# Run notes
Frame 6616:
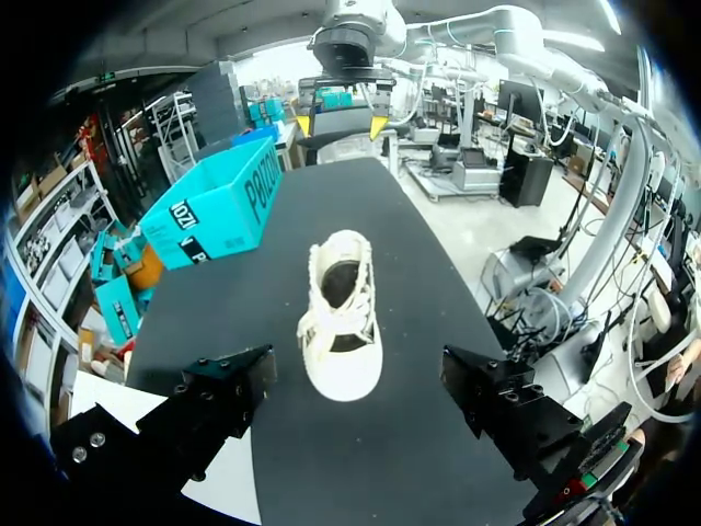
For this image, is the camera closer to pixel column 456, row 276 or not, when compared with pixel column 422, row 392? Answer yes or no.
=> No
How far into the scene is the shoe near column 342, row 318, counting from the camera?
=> About 24.6 cm
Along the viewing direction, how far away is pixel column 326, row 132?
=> About 124.2 cm
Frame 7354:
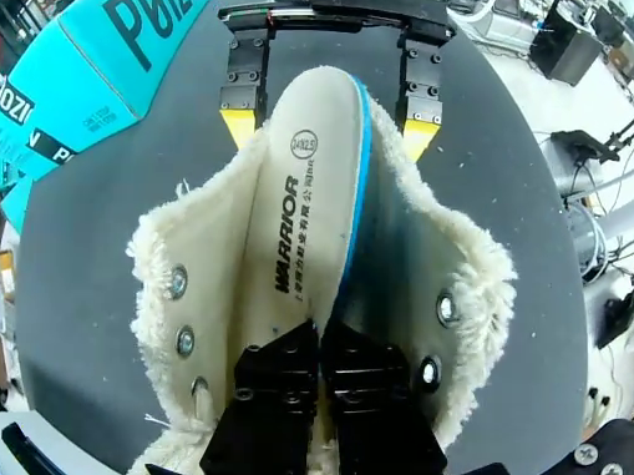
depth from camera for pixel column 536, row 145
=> About 15.8 cm
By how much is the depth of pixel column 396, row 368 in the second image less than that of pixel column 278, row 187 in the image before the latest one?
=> 59.9 cm
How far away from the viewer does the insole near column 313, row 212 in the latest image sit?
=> About 9.8 cm
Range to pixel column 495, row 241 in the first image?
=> About 150.6 cm
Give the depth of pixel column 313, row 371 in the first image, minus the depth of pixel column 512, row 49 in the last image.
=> -83.3 cm
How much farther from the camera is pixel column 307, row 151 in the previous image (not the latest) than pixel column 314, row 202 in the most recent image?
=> 124.3 cm
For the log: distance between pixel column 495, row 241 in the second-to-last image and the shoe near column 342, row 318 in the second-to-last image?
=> About 166.0 cm
